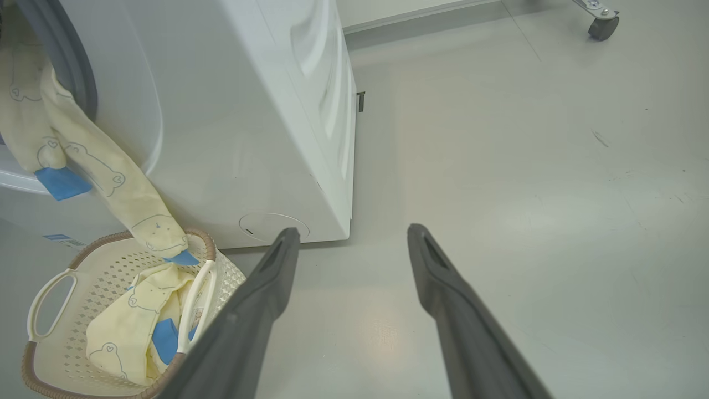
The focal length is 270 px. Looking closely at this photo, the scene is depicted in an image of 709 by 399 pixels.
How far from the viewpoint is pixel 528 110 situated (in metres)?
0.57

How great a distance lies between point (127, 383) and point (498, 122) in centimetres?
79.3

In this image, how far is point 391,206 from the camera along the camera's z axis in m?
0.52

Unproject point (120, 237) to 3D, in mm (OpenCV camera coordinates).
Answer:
(-384, 67, 443)

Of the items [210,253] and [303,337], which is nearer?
[210,253]

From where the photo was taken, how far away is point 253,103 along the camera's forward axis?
9.39 inches

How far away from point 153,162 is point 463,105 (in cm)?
60.0

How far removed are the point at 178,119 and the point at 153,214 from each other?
0.18 metres

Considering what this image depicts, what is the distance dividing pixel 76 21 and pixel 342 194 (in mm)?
333

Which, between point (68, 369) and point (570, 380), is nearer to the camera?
point (570, 380)

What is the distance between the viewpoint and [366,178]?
56.8 centimetres

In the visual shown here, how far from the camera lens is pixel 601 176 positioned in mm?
456

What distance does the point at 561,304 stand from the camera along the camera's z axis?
1.210 feet

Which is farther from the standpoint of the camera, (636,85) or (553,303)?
(636,85)

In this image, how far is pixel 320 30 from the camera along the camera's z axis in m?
0.41

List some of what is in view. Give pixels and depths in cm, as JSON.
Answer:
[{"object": "grey floor", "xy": [498, 167], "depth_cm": 51.3}, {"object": "black caster wheel", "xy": [603, 26], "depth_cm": 61.3}]

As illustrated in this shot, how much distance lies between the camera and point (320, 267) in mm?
483

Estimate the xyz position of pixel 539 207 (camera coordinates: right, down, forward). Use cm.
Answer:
(31.0, 1.7, 45.2)
